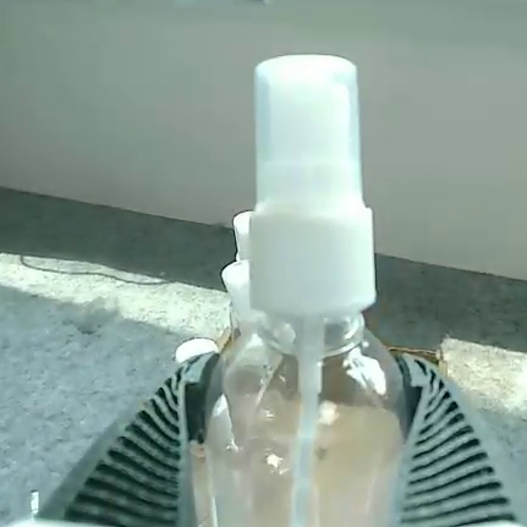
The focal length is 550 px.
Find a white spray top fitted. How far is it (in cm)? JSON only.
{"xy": [309, 226], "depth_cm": 9.7}
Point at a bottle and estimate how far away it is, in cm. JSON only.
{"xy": [309, 346], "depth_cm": 10.1}
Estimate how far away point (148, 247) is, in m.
0.537
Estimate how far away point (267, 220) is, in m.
0.098
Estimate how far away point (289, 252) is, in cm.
9.8
